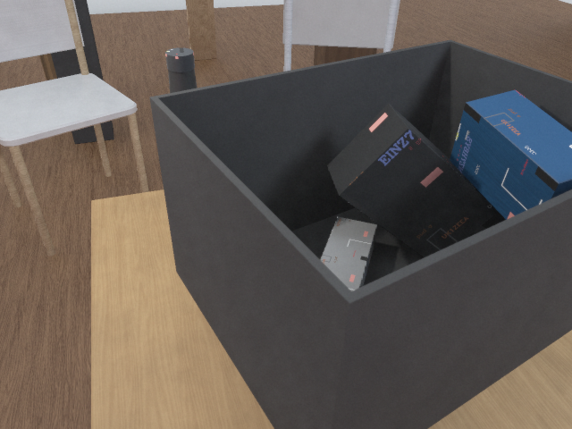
**Question:** Compare the depth of the surface at column 78, row 150 and the surface at column 191, row 116. Which is farther?
**Answer:** the surface at column 78, row 150

**Question:** What's the depth of the box at column 513, row 152 in this frame? Round it. Don't use digits.
**Answer:** forty-five centimetres

**Question:** Am I right that the surface at column 441, row 104 is closer to the camera than the surface at column 384, row 50, or not? Write 1 for yes and 0 for no.
**Answer:** 1

